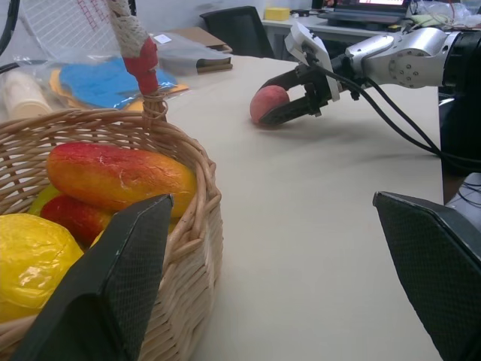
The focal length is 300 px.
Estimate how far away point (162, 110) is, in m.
0.231
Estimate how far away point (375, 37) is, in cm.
40.1
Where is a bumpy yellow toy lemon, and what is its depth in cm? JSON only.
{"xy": [39, 250], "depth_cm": 15.5}
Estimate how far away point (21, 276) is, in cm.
14.5
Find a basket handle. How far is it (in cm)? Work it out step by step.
Location: (137, 47)
Opposite edges: (125, 65), (157, 53)
Size in pixels = √((157 − 125)² + (65 − 53)²) = 34 px
Actual size ≈ 2.3 cm
Depth = focal length × actual size / size in pixels = 300 × 2.3 / 34 = 20.3 cm
